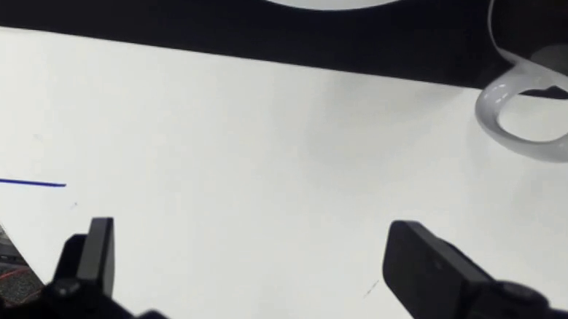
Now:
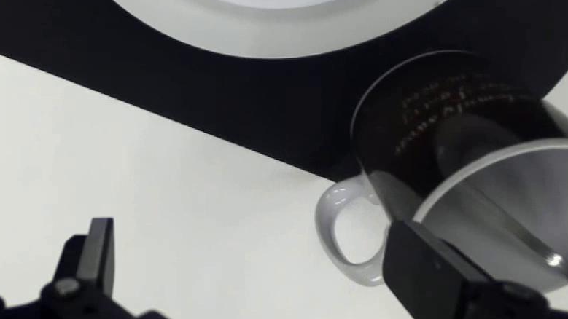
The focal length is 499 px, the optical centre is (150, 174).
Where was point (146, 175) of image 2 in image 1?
[288, 131]
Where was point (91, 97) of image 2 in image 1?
[223, 63]
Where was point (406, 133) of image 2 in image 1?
out of view
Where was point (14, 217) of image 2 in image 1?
[163, 209]
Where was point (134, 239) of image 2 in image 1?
[284, 203]
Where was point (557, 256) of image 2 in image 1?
out of view
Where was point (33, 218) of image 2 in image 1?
[181, 205]
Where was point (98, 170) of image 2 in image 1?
[239, 139]
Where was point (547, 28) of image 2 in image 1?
out of view
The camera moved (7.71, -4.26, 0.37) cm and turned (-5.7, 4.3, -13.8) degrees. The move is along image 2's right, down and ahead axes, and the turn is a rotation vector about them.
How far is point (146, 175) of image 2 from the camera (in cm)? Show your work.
Match in image 1: (288, 131)
Lens distortion: small
With the camera's turn undone = (288, 131) rotated by (5.7, -4.3, 13.8) degrees = (262, 112)
Parallax in x = 262 - 146 = 116 px
Pixels from centre = 262 - 150 = 112 px
Depth = (focal length * move right - pixels from centre * move ahead) / parallax = (499 * 7.71 - 112 * 0.37) / 116 = (3847.29 - 41.44) / 116 = 3805.85 / 116 = 32.8 cm
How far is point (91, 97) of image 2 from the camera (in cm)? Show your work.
Match in image 1: (223, 63)
Lens distortion: small
With the camera's turn undone = (223, 63) rotated by (5.7, -4.3, 13.8) degrees = (217, 28)
Parallax in x = 217 - 91 = 126 px
Pixels from centre = 217 - 150 = 67 px
Depth = (focal length * move right - pixels from centre * move ahead) / parallax = (499 * 7.71 - 67 * 0.37) / 126 = (3847.29 - 24.79) / 126 = 3822.5 / 126 = 30.3 cm
